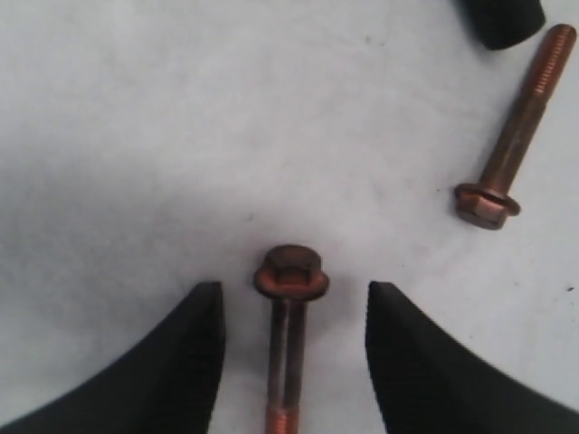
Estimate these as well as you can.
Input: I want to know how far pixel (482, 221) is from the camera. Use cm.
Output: 14.4 centimeters
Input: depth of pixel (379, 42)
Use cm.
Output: 12.2 centimeters
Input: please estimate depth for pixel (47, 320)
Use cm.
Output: 10.0 centimeters
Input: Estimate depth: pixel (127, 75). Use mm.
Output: 98 millimeters
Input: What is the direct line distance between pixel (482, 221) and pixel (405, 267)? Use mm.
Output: 29 millimeters
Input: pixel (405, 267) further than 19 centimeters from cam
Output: No
